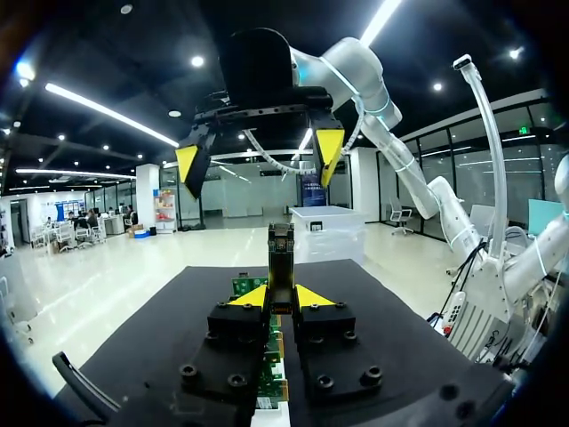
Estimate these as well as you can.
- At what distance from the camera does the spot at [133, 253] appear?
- The spot at [133, 253] sits about 3.01 m away.
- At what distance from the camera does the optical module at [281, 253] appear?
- The optical module at [281, 253] sits about 0.12 m away.
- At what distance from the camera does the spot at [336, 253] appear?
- The spot at [336, 253] sits about 2.36 m away.
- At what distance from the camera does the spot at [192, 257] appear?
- The spot at [192, 257] sits about 3.02 m away.
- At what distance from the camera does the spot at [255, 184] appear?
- The spot at [255, 184] sits about 5.54 m away.
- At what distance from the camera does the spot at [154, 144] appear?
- The spot at [154, 144] sits about 3.94 m away.
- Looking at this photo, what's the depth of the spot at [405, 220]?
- That's 4.15 m.
